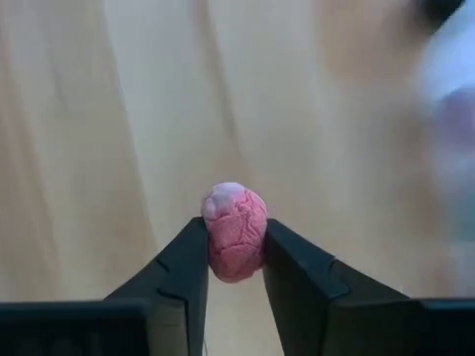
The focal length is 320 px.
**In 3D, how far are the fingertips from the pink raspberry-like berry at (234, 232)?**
12 mm away.

